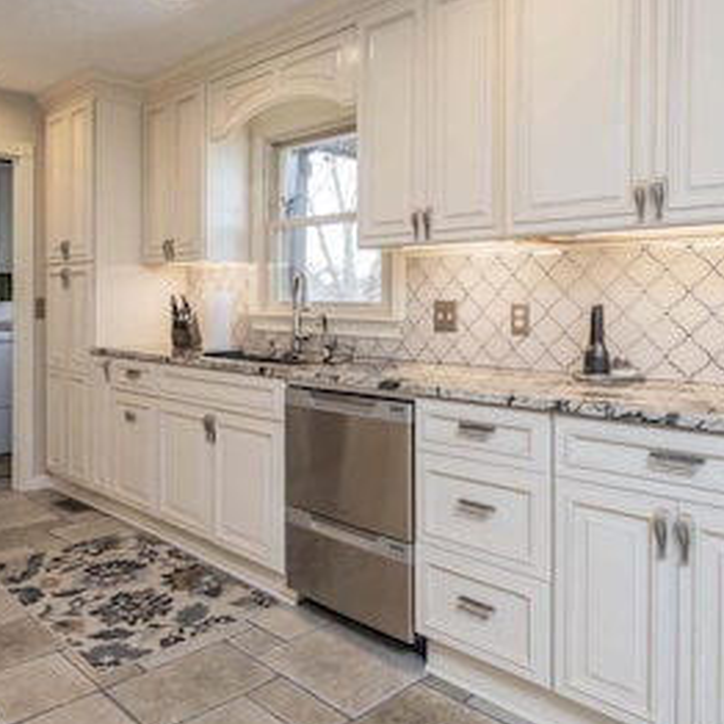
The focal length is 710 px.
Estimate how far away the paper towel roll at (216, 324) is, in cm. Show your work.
Opposite edges: (214, 290), (219, 351)
Real size ≈ 32.5 cm
Size in the image = √((219 - 214)² + (351 - 290)²) = 61 px
Distance from the camera = focal length · real size / size in the image = 710 · 32.5 / 61 = 378.3 cm
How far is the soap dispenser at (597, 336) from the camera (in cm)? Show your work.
Opposite edges: (597, 303), (597, 377)
Real size ≈ 23.7 cm
Size in the image = 377 - 303 = 74 px
Distance from the camera = focal length · real size / size in the image = 710 · 23.7 / 74 = 227.4 cm
